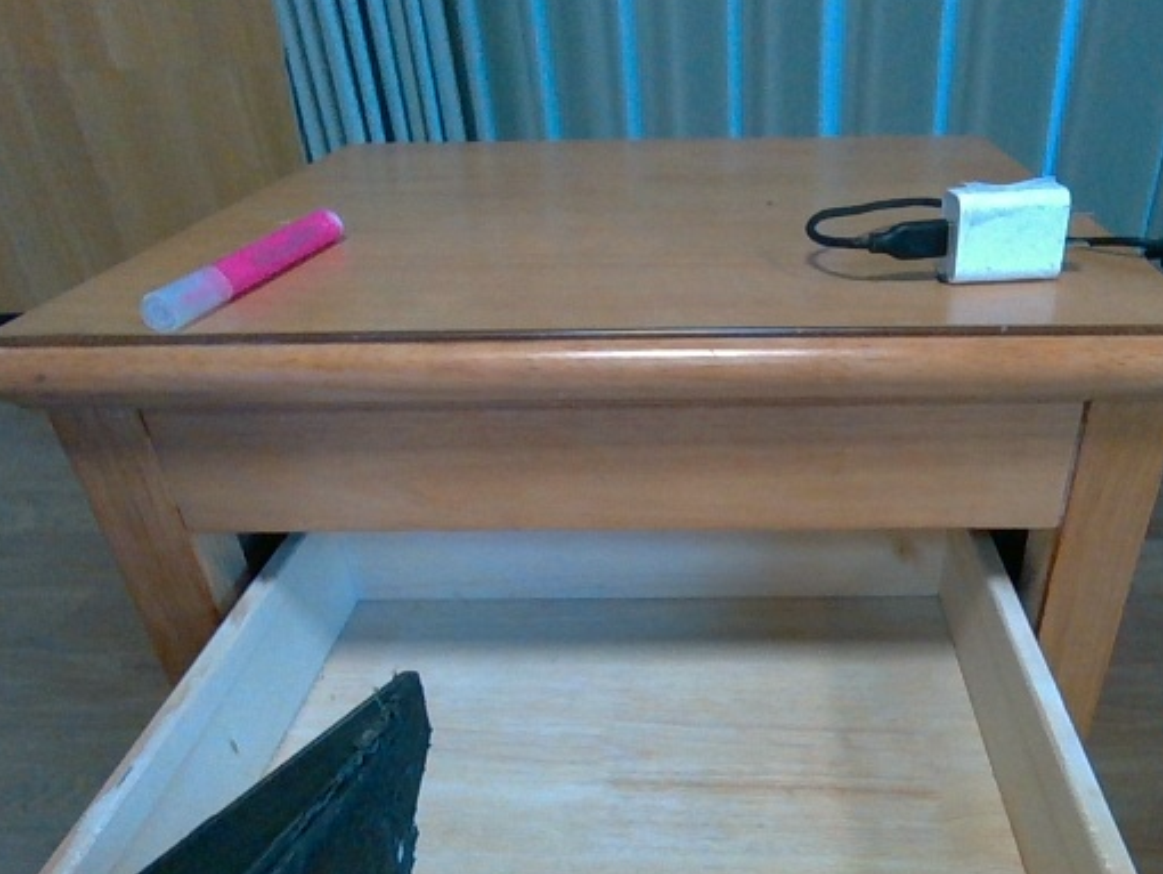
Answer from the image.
If each half of the frame held a separate inventory, which half's inventory, left or right, would be missing the short bright-pink marker at <169, 309>?
Answer: Right
Name the side of the short bright-pink marker at <169, 309> where the white charger block at <1006, 229> isn't, left or right.
Answer: Left
If someone accidentally deleted half the image and the white charger block at <1006, 229> survived, which half went, left or right?
Answer: Left
